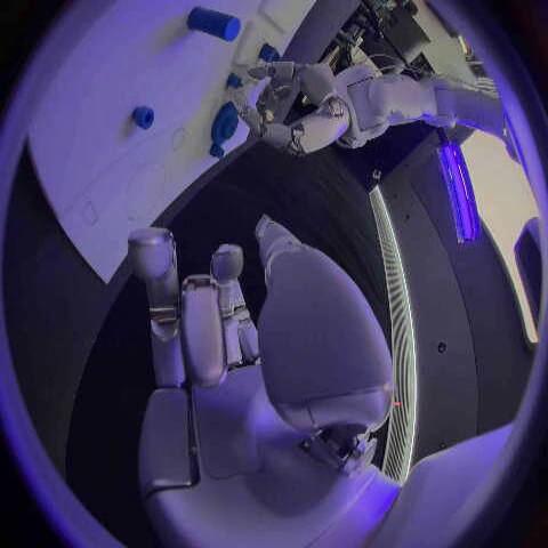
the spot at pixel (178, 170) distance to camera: 17.5 cm
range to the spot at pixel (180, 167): 17.6 cm
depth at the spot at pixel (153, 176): 13.4 cm
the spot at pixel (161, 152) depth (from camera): 12.4 cm
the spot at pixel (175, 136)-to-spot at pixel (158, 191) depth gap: 2.9 cm
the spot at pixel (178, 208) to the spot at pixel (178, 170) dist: 9.4 cm
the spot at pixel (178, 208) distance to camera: 25.5 cm
